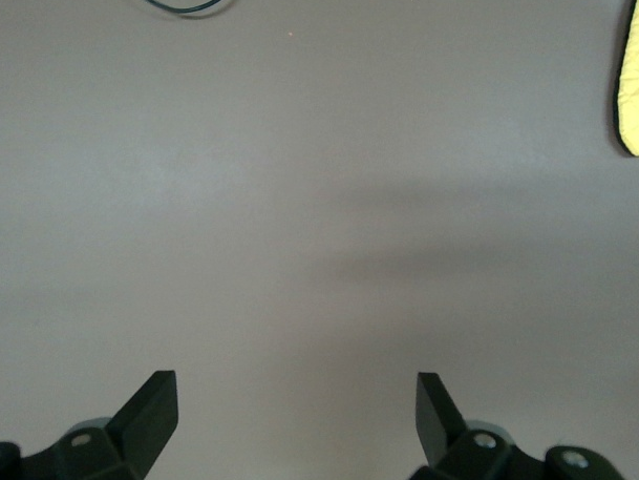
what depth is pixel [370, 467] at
57.3 centimetres
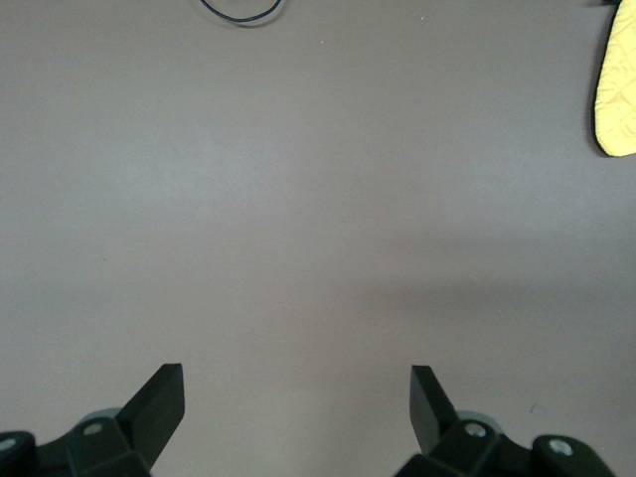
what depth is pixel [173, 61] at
59.0 centimetres
